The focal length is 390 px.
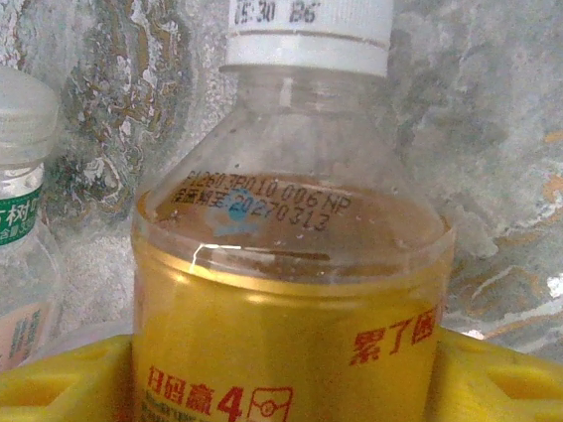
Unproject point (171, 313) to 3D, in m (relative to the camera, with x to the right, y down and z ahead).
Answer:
(-0.018, 0.017, 0.063)

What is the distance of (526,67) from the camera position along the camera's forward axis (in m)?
0.089

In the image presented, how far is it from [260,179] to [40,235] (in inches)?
5.37

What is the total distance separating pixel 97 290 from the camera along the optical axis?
15.8cm

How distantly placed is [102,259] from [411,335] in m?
0.127

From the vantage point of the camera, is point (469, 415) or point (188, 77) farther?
point (188, 77)

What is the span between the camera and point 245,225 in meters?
0.062

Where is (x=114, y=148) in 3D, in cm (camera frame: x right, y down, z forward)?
(-6.0, -2.2, 13.7)

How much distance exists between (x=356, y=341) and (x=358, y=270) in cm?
1.1

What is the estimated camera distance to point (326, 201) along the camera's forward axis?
66 millimetres

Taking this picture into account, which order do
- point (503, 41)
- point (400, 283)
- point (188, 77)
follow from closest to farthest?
1. point (400, 283)
2. point (503, 41)
3. point (188, 77)

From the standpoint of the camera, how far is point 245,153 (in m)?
0.073

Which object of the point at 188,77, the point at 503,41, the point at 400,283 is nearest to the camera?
the point at 400,283

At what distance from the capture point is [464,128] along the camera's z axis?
97 mm

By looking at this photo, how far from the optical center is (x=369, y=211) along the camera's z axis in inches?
2.64

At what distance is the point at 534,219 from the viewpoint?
0.097m

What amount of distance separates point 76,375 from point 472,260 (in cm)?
9.6

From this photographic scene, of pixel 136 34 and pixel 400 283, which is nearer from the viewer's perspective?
pixel 400 283

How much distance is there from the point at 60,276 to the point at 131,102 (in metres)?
0.086

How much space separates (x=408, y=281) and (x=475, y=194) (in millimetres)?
50

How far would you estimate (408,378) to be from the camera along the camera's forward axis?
0.224 feet

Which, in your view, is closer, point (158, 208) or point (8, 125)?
point (158, 208)

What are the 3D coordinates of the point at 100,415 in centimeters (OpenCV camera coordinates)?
(-3.5, 3.9, 7.3)
